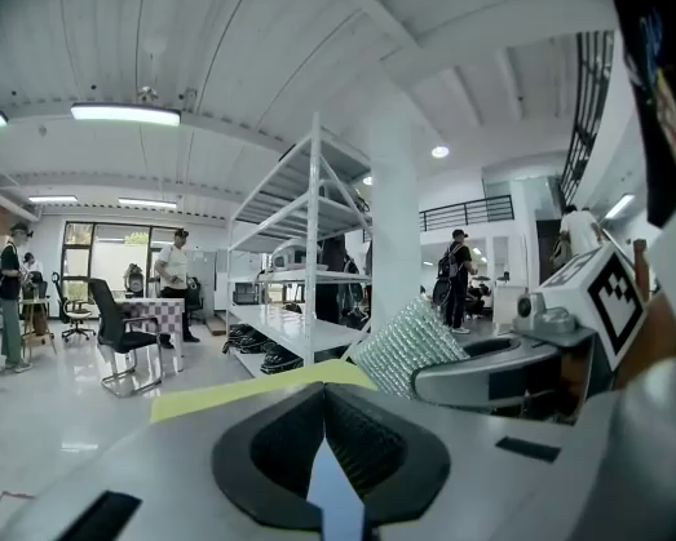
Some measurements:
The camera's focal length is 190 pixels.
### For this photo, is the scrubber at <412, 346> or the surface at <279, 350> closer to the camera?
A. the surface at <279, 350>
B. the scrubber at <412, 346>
B

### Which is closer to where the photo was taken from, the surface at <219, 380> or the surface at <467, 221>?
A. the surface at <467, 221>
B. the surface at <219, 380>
B

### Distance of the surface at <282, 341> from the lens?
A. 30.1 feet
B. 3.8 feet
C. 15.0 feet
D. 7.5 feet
B

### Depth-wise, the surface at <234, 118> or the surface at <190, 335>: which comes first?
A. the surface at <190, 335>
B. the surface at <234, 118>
B

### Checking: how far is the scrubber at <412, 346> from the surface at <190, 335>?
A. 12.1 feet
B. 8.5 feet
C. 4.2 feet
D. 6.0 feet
A

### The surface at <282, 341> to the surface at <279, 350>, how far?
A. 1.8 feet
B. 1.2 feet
A

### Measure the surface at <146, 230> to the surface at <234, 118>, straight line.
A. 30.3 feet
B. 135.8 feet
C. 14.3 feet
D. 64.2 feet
C

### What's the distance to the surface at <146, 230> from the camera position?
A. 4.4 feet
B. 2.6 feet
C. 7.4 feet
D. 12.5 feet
D

